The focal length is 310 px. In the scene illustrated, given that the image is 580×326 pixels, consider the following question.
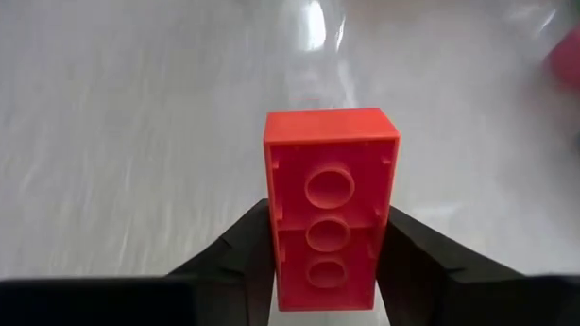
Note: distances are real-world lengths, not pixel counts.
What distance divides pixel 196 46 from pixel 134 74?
0.058 metres

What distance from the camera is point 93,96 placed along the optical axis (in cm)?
25.2

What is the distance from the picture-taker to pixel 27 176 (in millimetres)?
224

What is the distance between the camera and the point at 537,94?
0.218 m

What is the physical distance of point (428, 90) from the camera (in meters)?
0.228

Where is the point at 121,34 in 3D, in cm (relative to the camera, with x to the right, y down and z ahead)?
(-15.8, -12.1, 28.3)

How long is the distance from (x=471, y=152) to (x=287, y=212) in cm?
17.3

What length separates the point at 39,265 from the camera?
0.636 ft

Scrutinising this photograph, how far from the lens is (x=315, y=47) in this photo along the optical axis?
256 millimetres

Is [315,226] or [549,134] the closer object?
[315,226]

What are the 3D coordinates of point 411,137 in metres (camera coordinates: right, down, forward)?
(0.085, -0.018, 0.212)

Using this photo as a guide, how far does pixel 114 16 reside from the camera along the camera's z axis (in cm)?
29.5

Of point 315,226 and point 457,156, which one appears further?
point 457,156

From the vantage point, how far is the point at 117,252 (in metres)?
0.194

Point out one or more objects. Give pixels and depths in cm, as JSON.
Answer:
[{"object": "long red-orange block", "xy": [332, 202], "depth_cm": 8.1}]

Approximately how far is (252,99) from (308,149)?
0.171m

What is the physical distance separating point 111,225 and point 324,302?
0.166 meters

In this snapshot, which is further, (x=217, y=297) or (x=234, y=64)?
(x=234, y=64)
